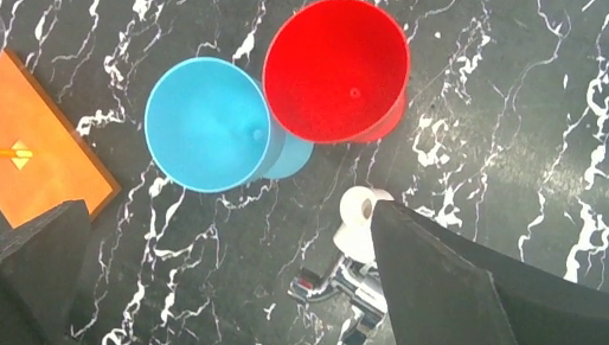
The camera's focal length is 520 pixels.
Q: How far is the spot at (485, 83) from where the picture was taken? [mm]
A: ~436 mm.
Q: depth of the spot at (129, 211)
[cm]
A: ~50.4 cm.
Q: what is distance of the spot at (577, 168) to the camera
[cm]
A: ~42.5 cm.
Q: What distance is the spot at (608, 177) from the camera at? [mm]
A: ~421 mm.
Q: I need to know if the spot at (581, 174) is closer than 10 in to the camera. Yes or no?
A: No.
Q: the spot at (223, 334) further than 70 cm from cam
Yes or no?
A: No.
